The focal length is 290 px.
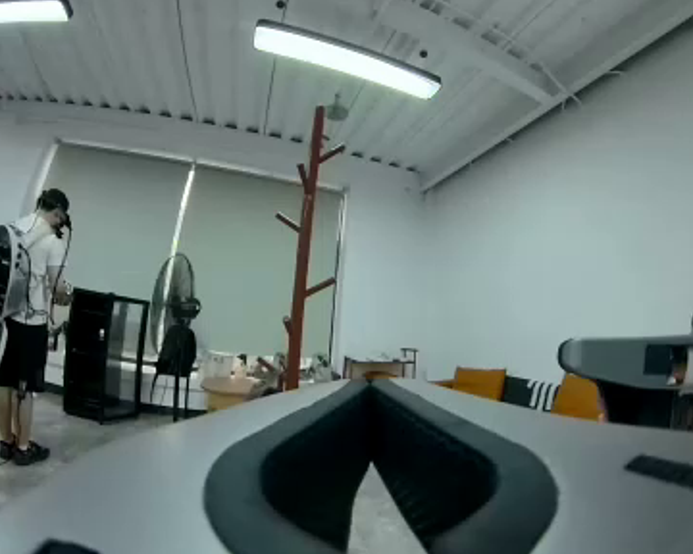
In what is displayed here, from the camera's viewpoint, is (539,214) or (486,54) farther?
(539,214)

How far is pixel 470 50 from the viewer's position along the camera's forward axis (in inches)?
54.14

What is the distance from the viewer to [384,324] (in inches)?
124.38

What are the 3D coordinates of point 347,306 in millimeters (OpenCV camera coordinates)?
(9, 317, 3078)

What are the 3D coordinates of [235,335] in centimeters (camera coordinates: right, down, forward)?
(-111.6, 60.5, 287.5)

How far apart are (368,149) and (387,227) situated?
94.1 centimetres

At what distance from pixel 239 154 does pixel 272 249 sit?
3.566 ft

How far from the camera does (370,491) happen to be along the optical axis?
1.620 metres

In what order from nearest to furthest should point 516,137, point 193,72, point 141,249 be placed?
point 193,72 → point 516,137 → point 141,249

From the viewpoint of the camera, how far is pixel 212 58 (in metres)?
1.827

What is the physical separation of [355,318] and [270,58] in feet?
8.336

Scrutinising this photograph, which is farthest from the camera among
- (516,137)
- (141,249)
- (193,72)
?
(141,249)

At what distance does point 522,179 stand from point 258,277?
2.713 meters

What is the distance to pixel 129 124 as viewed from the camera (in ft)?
8.105

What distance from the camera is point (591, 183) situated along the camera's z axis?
5.101ft

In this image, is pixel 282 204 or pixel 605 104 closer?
pixel 605 104

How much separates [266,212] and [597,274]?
3057 millimetres

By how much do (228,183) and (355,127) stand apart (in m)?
1.515

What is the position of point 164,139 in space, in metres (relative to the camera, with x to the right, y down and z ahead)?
(-1.964, -1.406, 2.621)

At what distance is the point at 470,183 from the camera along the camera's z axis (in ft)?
9.090

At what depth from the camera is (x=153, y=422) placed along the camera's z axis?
2.178 m

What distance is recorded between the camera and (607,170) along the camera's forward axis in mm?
1434

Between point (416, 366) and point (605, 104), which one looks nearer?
point (605, 104)
